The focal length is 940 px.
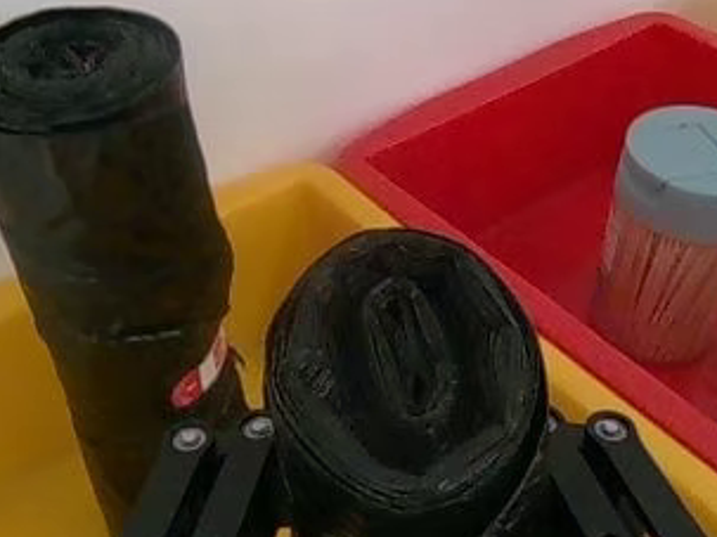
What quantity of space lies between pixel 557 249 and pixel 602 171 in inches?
2.29

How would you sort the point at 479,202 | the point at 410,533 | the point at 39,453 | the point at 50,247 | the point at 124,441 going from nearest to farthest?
1. the point at 410,533
2. the point at 50,247
3. the point at 124,441
4. the point at 39,453
5. the point at 479,202

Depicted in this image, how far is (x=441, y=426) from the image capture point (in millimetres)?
118

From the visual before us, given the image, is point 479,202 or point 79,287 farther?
point 479,202

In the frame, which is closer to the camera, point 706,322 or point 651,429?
point 651,429

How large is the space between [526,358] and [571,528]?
2.6cm

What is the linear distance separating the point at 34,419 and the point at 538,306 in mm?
156

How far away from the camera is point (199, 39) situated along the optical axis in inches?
11.08

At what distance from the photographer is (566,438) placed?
0.14 m

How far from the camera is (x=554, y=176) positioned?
0.39m

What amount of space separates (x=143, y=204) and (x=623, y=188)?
0.558ft

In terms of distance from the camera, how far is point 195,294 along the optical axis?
21.1 cm

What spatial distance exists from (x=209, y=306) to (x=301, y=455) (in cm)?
10.3

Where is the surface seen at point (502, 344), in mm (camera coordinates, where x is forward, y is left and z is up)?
(129, -20, -10)

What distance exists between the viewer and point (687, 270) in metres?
0.30

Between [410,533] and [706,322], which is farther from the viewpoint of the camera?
[706,322]

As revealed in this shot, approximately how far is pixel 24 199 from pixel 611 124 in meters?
0.28

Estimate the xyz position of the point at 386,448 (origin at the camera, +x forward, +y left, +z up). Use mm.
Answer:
(116, -4, -22)

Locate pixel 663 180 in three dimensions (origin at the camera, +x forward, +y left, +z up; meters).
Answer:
(0.282, -0.093, 0.027)

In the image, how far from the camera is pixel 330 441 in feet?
0.39

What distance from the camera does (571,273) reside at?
0.36 metres

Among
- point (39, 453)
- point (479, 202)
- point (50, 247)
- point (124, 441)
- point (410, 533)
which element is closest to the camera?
point (410, 533)

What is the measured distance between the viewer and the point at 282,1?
0.973 feet
